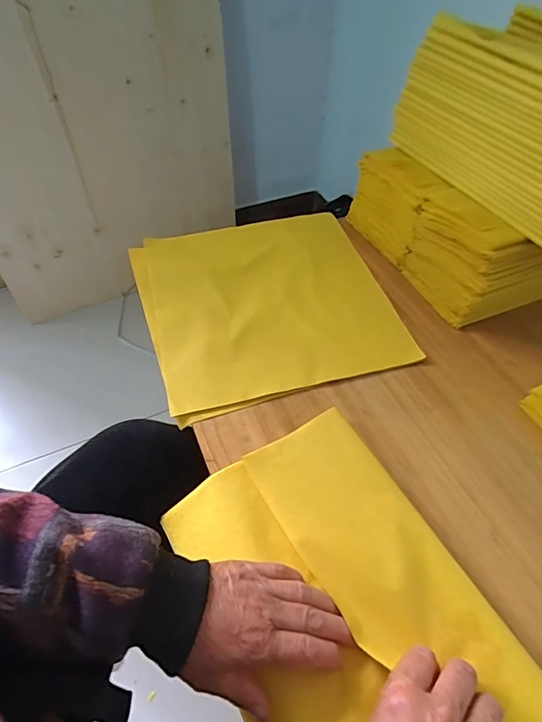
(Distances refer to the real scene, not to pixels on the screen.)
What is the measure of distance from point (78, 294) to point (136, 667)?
82.7 centimetres

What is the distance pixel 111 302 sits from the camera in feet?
3.787

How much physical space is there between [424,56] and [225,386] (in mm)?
489

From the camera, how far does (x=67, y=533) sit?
0.290 metres

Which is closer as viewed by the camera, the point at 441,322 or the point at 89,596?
the point at 89,596

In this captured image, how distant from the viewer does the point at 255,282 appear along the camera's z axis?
584 millimetres

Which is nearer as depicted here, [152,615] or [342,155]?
[152,615]

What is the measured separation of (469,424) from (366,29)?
105.2cm

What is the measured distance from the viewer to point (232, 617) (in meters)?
0.306

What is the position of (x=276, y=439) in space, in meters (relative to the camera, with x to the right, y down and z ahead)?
(0.006, 0.079, 0.447)

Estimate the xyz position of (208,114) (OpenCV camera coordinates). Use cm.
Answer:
(-14.7, -57.5, 102.4)

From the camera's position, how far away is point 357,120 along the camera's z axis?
4.021 ft

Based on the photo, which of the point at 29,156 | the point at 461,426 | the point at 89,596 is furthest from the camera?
the point at 29,156

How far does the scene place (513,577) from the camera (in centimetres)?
37.3

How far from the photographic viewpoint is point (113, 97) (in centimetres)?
86.8

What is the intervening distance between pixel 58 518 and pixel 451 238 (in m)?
0.483

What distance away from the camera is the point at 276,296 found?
22.51 inches

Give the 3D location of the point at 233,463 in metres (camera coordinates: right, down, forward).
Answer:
(-0.037, 0.100, 0.430)

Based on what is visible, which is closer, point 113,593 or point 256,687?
point 113,593

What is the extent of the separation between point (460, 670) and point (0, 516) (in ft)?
1.035

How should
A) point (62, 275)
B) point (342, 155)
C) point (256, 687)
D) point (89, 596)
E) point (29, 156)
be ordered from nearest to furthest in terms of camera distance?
point (89, 596) → point (256, 687) → point (29, 156) → point (62, 275) → point (342, 155)

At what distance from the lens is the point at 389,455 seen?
1.466ft

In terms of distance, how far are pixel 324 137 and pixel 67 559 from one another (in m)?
1.279
